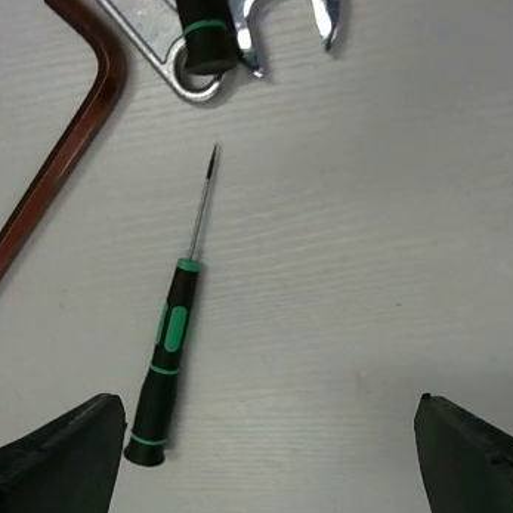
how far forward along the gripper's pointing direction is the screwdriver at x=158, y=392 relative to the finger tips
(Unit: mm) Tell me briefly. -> About 66 millimeters, forward only.
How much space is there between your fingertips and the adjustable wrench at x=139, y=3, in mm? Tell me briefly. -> 173 millimeters.
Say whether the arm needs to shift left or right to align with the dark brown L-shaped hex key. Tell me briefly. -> Left for the dark brown L-shaped hex key.
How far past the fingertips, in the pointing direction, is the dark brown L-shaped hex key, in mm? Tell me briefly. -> 162 millimeters along the approach axis.
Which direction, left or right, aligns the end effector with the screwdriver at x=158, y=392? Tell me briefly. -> Left!
